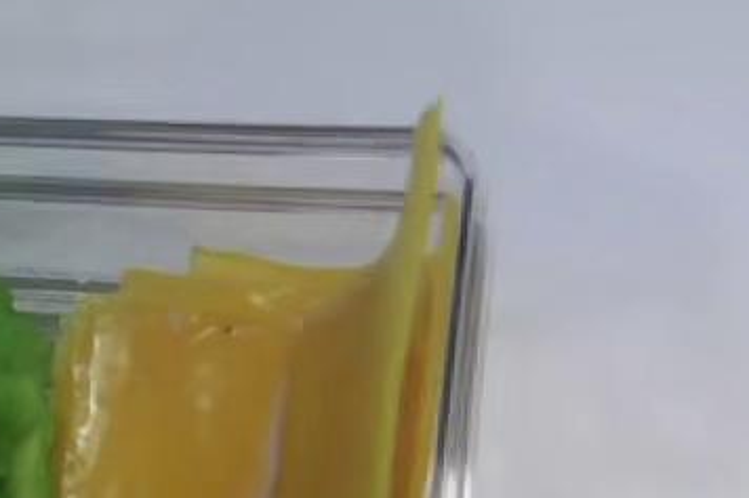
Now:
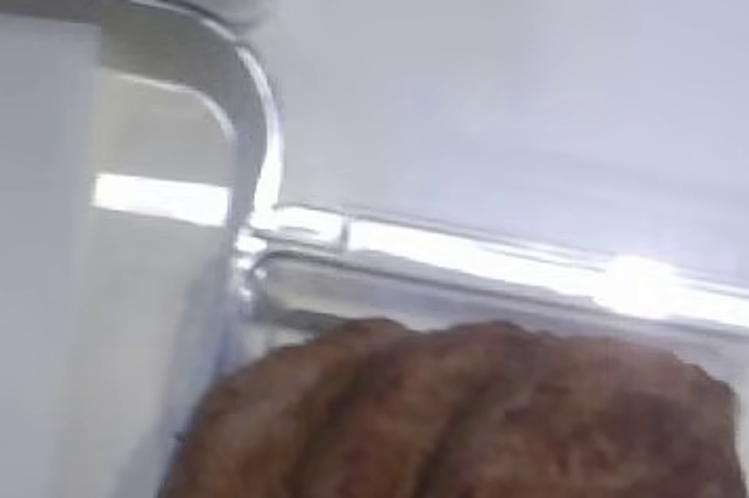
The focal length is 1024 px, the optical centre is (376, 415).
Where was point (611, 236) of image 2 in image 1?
out of view
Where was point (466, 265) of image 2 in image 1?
out of view
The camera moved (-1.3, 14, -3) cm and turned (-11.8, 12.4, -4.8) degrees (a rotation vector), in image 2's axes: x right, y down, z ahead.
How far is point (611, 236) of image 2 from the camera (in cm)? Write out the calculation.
In image 1: out of view, so can't triangulate
Depth by eye: about 25.5 cm
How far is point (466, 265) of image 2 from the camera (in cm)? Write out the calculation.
In image 1: out of view, so can't triangulate
Depth by eye: about 20.9 cm
